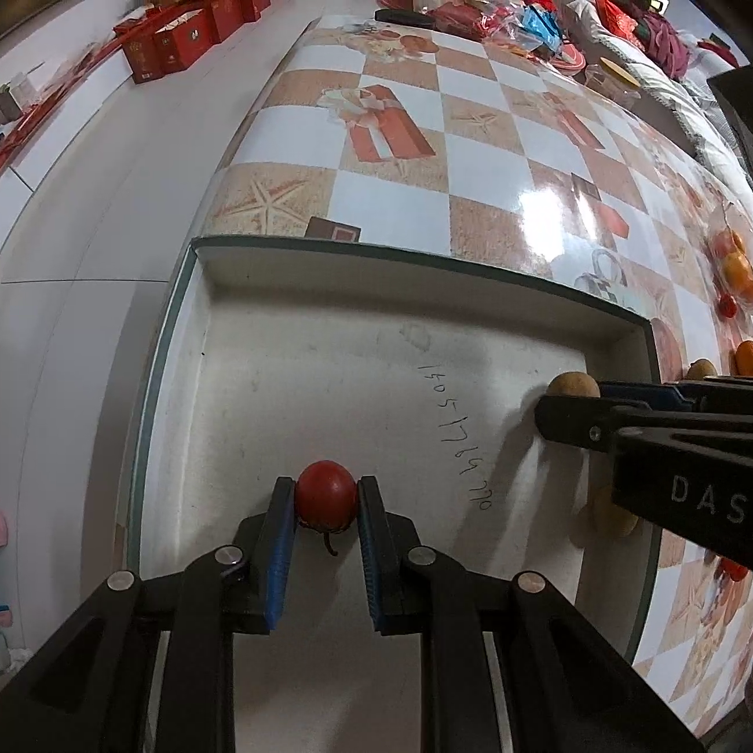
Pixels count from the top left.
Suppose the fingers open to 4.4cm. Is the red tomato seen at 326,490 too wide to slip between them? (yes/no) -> No
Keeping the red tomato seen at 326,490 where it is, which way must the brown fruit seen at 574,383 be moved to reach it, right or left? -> Left
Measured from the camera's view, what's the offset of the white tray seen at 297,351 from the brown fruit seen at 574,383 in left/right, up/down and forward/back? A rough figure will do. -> Left 12cm, up 1cm, forward 2cm
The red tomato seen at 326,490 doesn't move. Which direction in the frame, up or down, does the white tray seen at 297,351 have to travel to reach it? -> Down
